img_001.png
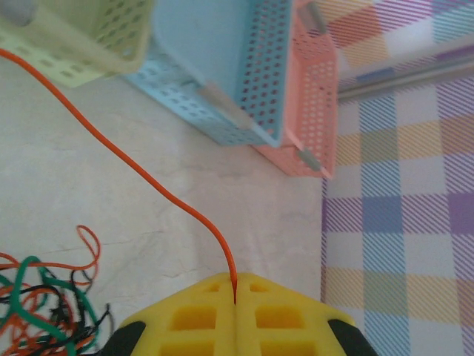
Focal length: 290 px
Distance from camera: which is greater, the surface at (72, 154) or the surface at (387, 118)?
surface at (387, 118)
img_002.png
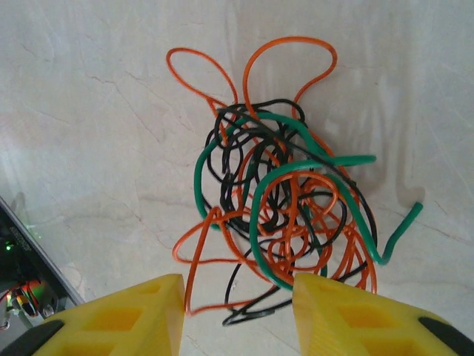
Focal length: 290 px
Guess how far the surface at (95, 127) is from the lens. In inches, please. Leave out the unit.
9.1
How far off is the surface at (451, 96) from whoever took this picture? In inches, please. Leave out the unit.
4.1
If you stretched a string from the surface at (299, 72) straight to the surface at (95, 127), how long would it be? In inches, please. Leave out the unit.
6.8
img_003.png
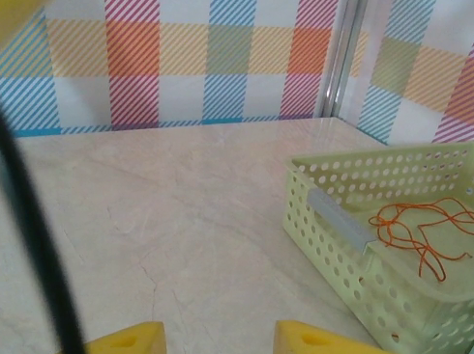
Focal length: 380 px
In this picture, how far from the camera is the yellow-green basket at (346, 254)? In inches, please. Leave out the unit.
12.5
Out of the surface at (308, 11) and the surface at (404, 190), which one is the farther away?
surface at (308, 11)
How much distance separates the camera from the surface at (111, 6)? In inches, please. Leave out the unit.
23.3
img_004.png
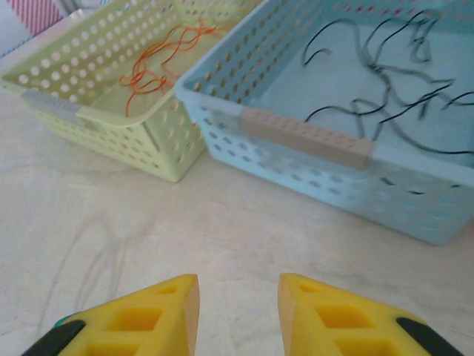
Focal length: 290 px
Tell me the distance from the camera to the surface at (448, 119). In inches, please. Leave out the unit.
9.7
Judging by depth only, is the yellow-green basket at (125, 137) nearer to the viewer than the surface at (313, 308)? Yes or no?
no
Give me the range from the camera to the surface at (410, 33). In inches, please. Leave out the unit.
13.2
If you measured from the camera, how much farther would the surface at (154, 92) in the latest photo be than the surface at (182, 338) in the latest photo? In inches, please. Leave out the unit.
11.4
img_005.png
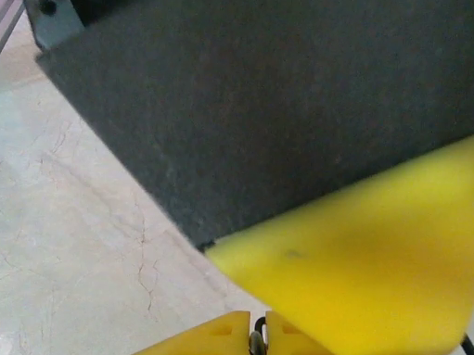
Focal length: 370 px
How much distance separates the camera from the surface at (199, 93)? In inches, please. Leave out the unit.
1.6
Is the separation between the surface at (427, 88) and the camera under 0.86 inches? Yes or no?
no
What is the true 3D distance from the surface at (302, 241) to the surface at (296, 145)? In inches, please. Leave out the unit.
0.4
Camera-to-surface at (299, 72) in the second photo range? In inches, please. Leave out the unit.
5.3
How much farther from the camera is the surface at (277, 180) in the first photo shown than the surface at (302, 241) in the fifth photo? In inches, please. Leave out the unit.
19.3
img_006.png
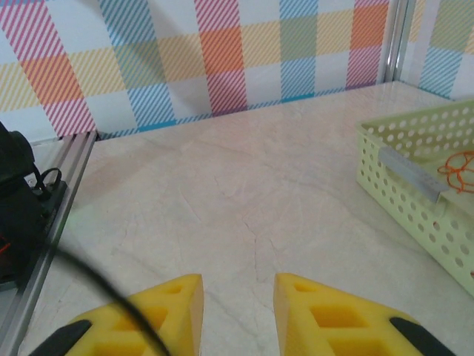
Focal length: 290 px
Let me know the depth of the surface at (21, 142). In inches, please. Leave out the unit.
13.0
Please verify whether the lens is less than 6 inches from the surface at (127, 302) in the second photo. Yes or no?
yes
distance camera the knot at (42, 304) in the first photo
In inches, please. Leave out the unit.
8.2
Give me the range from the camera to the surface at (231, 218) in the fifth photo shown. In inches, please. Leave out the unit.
1.5
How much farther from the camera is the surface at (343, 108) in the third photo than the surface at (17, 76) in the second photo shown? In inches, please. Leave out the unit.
21.4
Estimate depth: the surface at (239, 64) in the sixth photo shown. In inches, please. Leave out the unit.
25.3
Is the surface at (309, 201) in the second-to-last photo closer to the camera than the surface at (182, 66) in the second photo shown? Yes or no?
yes
